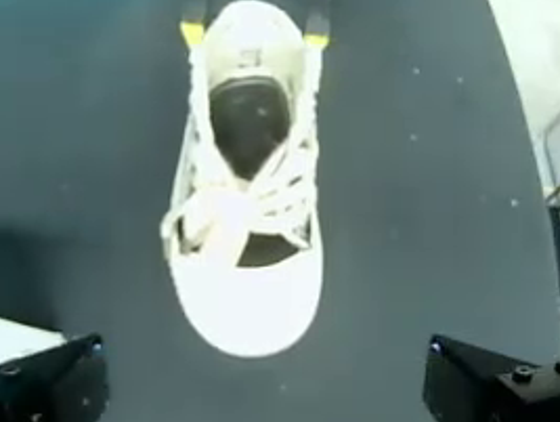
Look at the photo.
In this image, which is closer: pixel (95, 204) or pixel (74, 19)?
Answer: It looks like pixel (95, 204) is nearer.
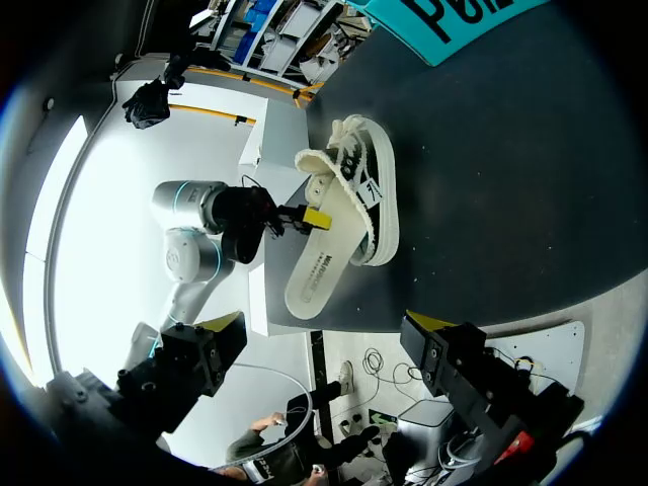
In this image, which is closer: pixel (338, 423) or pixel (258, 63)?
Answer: It looks like pixel (338, 423) is nearer.
